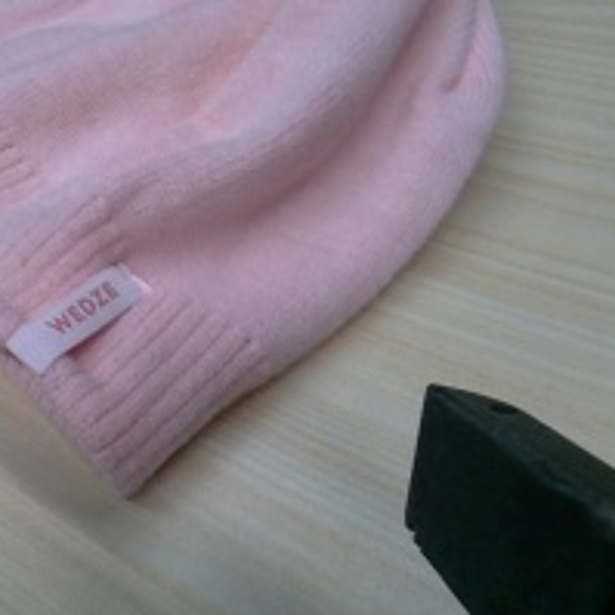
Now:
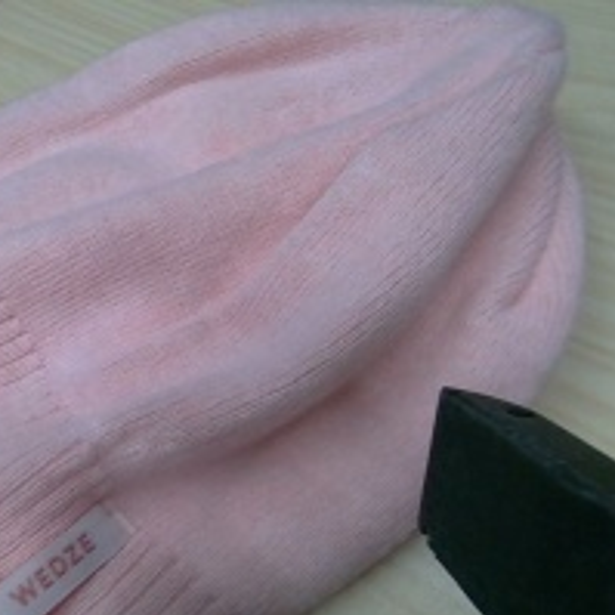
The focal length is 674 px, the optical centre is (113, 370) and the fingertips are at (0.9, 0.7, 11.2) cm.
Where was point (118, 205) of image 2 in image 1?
[101, 40]
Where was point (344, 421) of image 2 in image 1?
[322, 199]
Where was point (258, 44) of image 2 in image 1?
out of view
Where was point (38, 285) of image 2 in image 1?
[34, 113]
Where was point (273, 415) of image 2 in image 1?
[263, 172]
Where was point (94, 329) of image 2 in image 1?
[88, 150]
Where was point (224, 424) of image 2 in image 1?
[221, 177]
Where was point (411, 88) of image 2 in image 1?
out of view
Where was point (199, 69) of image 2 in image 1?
out of view
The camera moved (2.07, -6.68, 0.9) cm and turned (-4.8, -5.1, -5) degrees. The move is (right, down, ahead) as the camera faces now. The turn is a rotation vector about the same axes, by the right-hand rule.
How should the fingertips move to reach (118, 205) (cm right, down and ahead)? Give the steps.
In image 1: (101, 40)
Lens distortion: small
Without the rotation = (101, 40) rotated by (4.8, 5.1, 5) degrees = (195, -32)
Parallax in y = -32 - 205 = -237 px
Pixels from centre = -32 - 370 = -402 px
Depth = (focal length * move down - pixels from centre * move ahead) / parallax = (674 * (-6.68) - (-402) * 0.9) / (-237) = (-4502.32 - (-361.8)) / (-237) = -4140.52 / (-237) = 17.5 cm
Right of the camera = (x - centre x) * depth / focal length = (118 - 113) * 17.5 / 674 = 0.1 cm
Down from the camera = (y - centre y) * depth / focal length = (205 - 370) * 17.5 / 674 = -4.3 cm
Offset = (right, down, depth) - fingertips = (0.1, -4.3, 17.5) - (0.9, 0.7, 11.2) = (-0.8, -5.0, 6.3) cm
Would closing now pinch that exact spot? no
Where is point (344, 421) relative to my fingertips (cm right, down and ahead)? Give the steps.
In image 1: (322, 199)
Lens distortion: small
Without the rotation = (322, 199) rotated by (4.8, 5.1, 5) degrees = (414, 153)
Parallax in y = 153 - 421 = -268 px
Pixels from centre = 153 - 370 = -217 px
Depth = (focal length * move down - pixels from centre * move ahead) / parallax = (674 * (-6.68) - (-217) * 0.9) / (-268) = (-4502.32 - (-195.3)) / (-268) = -4307.02 / (-268) = 16.1 cm
Right of the camera = (x - centre x) * depth / focal length = (344 - 113) * 16.1 / 674 = 5.5 cm
Down from the camera = (y - centre y) * depth / focal length = (421 - 370) * 16.1 / 674 = 1.2 cm
Offset = (right, down, depth) - fingertips = (5.5, 1.2, 16.1) - (0.9, 0.7, 11.2) = (4.6, 0.5, 4.9) cm
Would closing now pinch that exact spot? no
